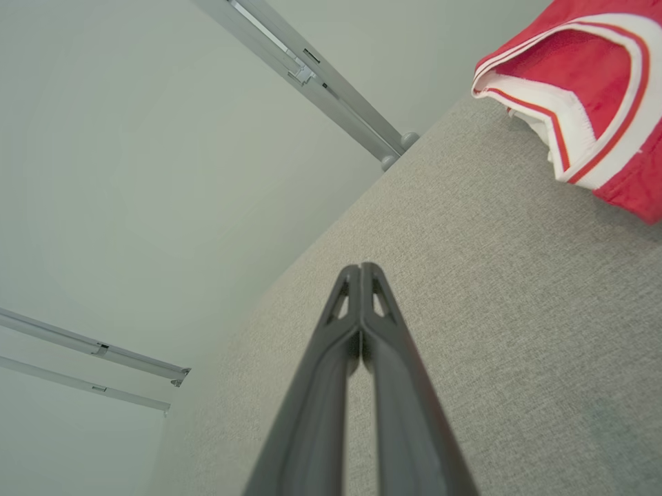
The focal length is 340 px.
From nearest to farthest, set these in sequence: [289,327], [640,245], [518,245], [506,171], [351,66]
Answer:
[640,245]
[518,245]
[506,171]
[289,327]
[351,66]

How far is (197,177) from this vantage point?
2.066 ft

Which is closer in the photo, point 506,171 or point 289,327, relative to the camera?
point 506,171

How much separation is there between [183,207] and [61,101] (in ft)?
0.790

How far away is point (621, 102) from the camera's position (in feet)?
0.484

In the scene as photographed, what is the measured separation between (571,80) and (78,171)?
0.682 m

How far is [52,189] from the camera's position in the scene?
0.582 metres

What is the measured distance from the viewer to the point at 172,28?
48.1cm

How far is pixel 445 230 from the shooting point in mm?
275

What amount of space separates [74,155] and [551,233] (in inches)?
26.52

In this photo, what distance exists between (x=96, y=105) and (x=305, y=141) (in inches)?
12.97

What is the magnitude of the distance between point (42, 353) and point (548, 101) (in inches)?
42.31

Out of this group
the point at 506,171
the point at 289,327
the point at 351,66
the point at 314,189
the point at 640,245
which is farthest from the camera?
the point at 314,189

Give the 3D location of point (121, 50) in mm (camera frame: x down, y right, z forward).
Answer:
(-285, -303, 490)

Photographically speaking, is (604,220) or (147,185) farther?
(147,185)

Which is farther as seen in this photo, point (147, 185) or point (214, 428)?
point (147, 185)

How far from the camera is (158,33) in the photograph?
1.584ft

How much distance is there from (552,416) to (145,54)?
62.6 centimetres

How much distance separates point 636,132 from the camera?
0.143 m

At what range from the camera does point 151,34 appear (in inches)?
19.02

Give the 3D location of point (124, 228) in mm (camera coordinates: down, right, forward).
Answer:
(-37, -387, 649)

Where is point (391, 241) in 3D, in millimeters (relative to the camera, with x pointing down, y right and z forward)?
(-6, 58, 324)

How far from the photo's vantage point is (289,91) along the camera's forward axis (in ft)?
1.869
